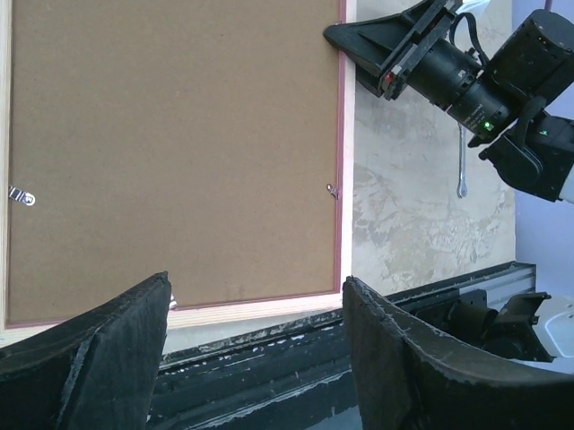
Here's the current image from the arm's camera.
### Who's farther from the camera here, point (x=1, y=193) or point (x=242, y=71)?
point (x=242, y=71)

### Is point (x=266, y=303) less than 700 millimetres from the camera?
yes

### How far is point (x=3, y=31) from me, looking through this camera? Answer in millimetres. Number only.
273

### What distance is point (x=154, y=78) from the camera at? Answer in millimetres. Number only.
328

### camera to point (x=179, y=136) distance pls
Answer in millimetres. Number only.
342

